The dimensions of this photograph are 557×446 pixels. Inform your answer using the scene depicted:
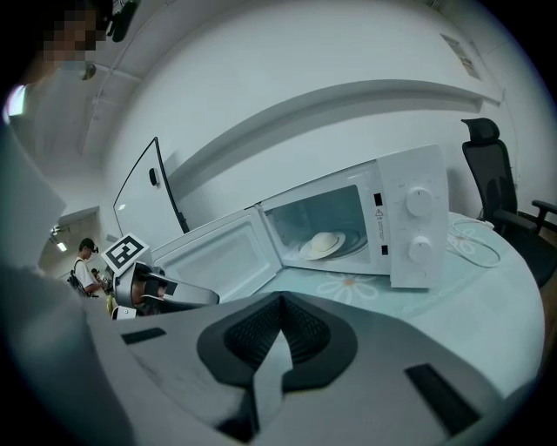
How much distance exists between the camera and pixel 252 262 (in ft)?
1.317

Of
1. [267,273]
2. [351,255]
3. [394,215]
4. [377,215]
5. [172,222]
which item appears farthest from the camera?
[172,222]

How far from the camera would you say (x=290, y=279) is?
405 mm

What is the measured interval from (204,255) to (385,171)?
417 mm

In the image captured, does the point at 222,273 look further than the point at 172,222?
No

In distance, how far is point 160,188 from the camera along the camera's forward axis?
677 millimetres

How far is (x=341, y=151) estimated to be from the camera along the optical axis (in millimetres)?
705

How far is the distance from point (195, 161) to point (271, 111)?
0.641 meters

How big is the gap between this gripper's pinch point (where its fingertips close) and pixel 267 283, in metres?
0.350

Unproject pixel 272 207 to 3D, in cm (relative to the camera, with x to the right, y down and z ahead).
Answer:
(-2.0, -5.0, 38.4)

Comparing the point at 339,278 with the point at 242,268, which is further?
the point at 242,268

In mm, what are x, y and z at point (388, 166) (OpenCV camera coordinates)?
(155, -83, 147)

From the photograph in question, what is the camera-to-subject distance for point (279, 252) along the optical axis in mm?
451

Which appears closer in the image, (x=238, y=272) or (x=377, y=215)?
(x=377, y=215)

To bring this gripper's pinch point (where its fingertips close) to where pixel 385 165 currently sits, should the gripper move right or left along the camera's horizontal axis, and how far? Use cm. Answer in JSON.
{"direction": "right", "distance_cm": 15.8}

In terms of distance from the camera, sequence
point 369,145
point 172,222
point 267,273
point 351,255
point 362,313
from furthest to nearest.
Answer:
point 172,222, point 369,145, point 267,273, point 351,255, point 362,313

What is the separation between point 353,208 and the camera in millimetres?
461

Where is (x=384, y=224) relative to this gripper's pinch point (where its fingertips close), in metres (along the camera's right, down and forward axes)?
(0.201, -0.054, 0.101)

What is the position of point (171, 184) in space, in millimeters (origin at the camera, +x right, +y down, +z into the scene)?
(-971, -362, 955)

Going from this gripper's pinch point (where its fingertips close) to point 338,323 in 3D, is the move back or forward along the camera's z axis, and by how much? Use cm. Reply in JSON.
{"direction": "back", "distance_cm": 5.0}

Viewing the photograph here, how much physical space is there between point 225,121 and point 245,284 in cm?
87.9

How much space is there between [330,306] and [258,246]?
35.6 cm

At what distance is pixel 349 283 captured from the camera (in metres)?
0.289

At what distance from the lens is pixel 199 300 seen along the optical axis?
14.5cm

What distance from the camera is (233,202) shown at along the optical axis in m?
0.945

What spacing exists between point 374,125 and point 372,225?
0.843 meters

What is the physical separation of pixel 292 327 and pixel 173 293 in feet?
0.504
